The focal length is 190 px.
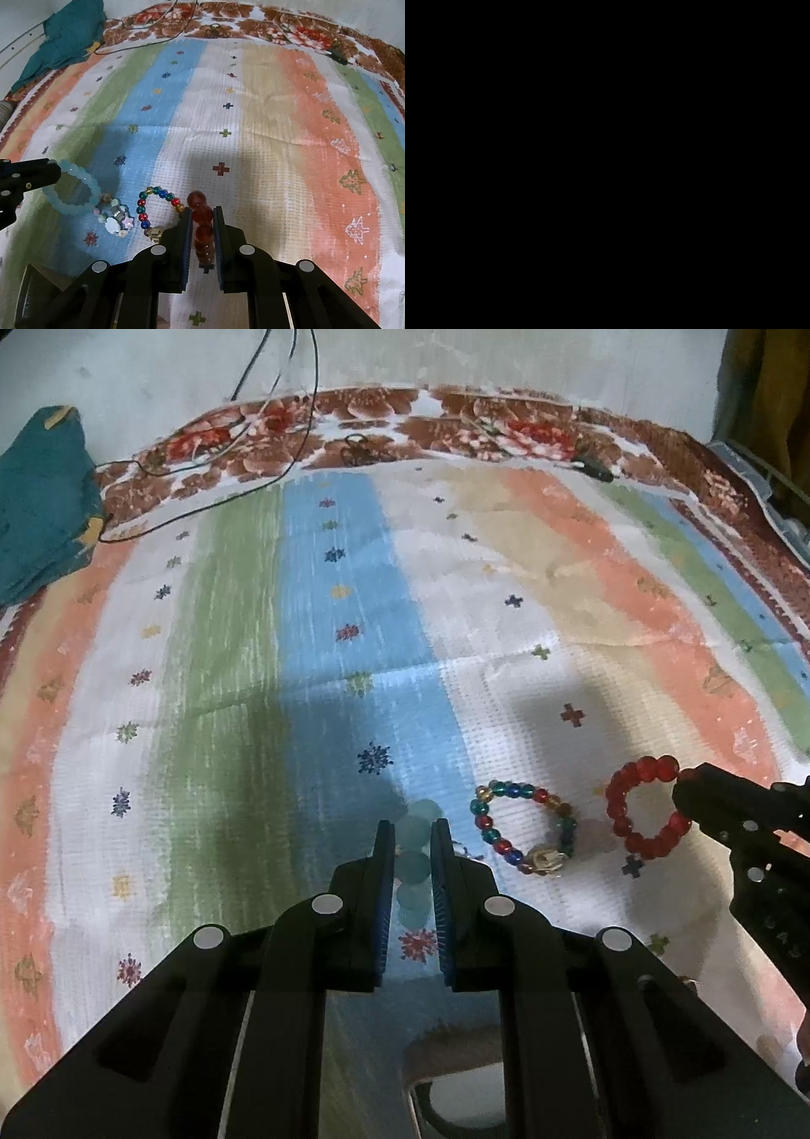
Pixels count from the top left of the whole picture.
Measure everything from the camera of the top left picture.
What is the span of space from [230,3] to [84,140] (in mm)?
772

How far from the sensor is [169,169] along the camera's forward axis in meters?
0.241

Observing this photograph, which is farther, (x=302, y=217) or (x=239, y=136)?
(x=239, y=136)

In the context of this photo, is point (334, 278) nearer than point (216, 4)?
Yes

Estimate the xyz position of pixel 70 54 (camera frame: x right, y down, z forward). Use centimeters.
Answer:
(-52.8, -44.2, 53.8)

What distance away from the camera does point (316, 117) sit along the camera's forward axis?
0.922 feet

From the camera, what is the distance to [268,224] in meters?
0.192

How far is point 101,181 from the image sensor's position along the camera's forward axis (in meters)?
0.240

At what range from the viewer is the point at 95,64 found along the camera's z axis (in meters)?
0.481

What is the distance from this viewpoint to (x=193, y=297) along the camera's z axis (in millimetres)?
154

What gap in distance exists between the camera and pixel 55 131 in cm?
30.9

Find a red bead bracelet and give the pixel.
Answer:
(202, 214)

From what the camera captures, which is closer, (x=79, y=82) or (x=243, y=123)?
(x=243, y=123)

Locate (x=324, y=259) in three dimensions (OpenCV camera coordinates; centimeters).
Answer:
(13.5, 10.5, 16.3)

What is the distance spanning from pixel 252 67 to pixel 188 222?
39.8 cm

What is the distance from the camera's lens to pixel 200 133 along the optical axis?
270 mm

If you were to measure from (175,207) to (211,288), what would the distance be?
98mm

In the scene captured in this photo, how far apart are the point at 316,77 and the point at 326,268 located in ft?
1.333
